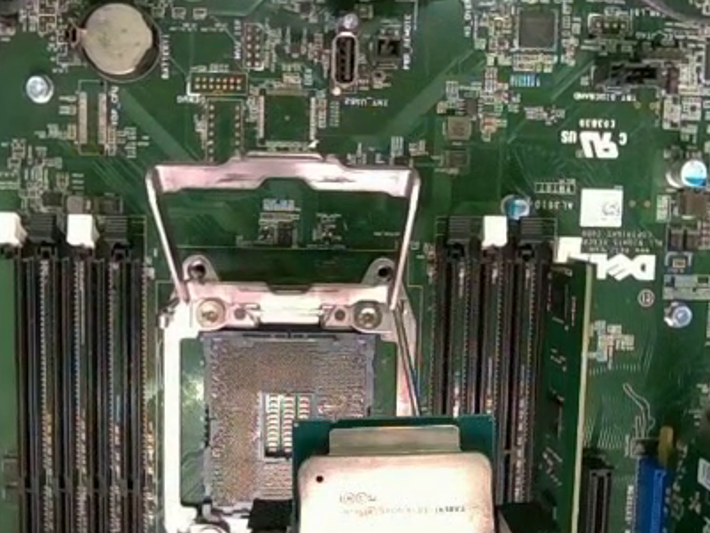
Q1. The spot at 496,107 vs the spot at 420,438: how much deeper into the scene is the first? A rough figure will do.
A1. 53 mm

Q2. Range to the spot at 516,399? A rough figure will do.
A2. 215 mm

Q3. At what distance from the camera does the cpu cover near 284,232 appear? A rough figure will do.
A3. 210 mm

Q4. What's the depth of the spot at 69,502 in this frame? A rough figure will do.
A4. 213 mm

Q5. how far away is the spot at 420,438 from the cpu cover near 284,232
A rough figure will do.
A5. 80 mm

